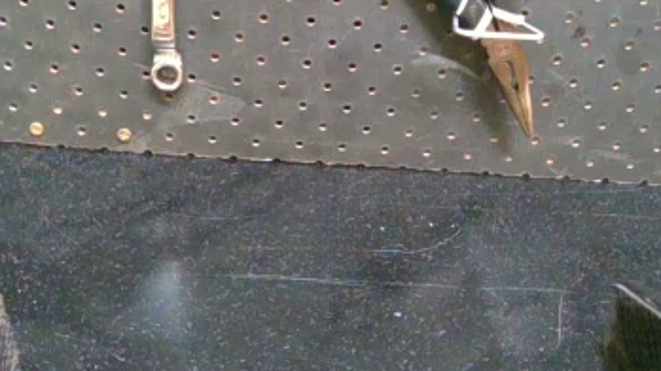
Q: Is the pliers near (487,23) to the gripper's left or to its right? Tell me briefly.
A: In the photo, the pliers near (487,23) is found to the right of the gripper.
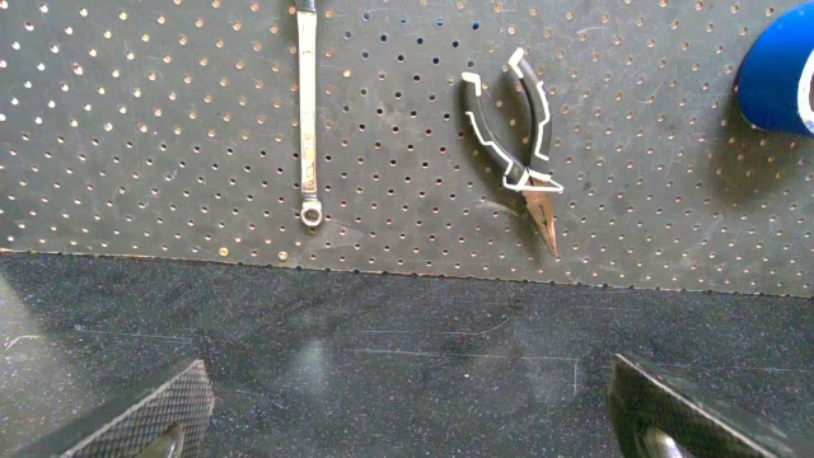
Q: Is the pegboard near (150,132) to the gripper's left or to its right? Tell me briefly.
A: In the photo, the pegboard near (150,132) is found to the left of the gripper.
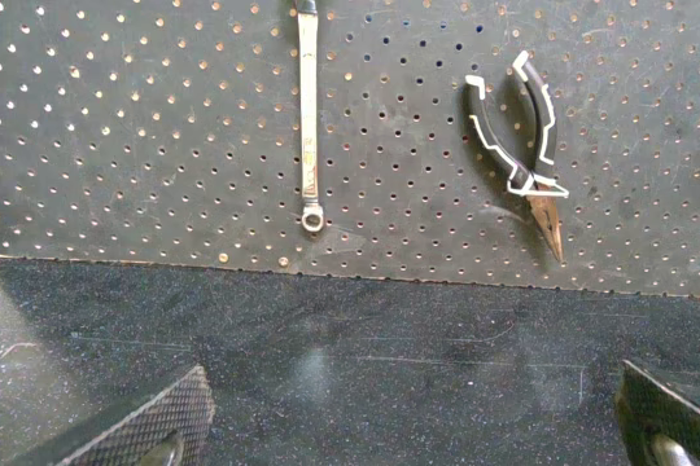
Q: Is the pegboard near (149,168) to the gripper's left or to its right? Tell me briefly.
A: In the photo, the pegboard near (149,168) is found to the left of the gripper.
